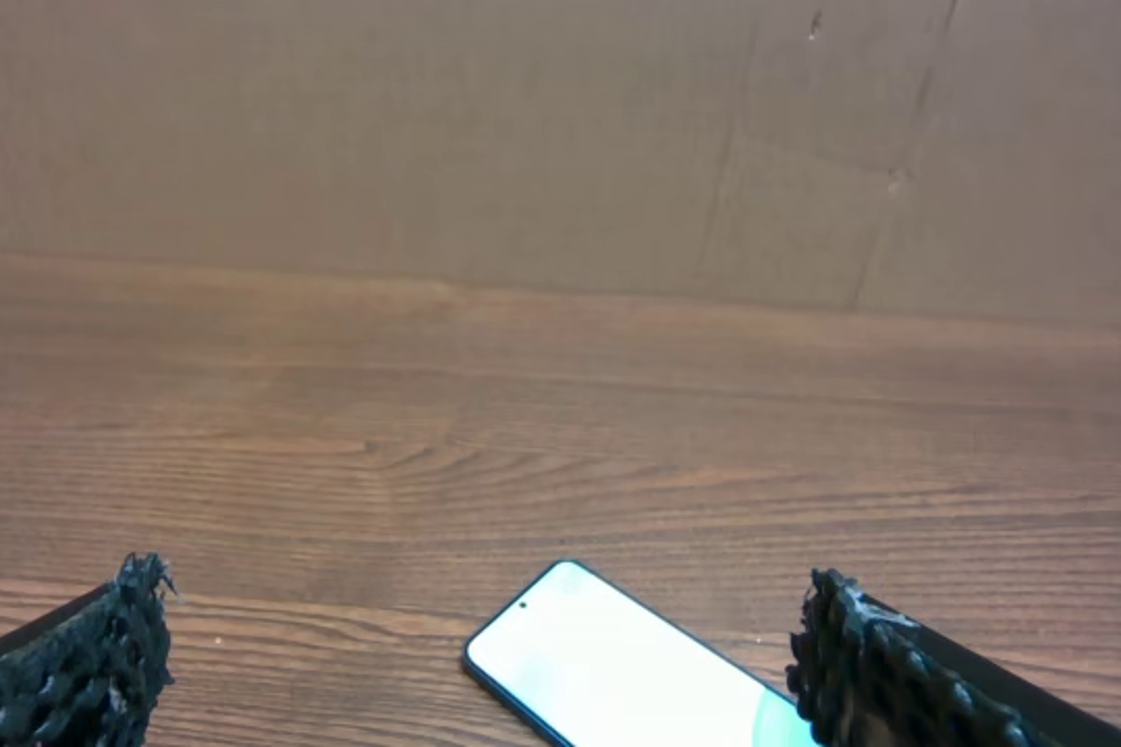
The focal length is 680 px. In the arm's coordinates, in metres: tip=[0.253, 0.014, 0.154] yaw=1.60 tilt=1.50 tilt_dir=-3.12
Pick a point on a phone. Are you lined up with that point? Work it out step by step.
Phone: pixel (607, 677)
Spot straight below the gripper: below the image
Error right in the image ≈ 0.058 m
Error up in the image ≈ 0.105 m
Image right, in the arm's axes = (cos(yaw), sin(yaw)) = (cos(1.60), sin(1.60)) = (-0.029, 1.000)
Image up, in the arm's axes = (-sin(yaw), cos(yaw)) = (-1.000, -0.029)
Move = error right * image right + error up * image up = 0.058 * (-0.029, 1.000) + 0.105 * (-1.000, -0.029) = (-0.107, 0.055) m
Target = tip + move = (0.253, 0.014) + (-0.107, 0.055) = (0.146, 0.069) m
Distance to move = sqrt((-0.107)^2 + 0.055^2) = 0.120 m
Lined up (within 0.02 m)? 0.120 >= 0.02, so no
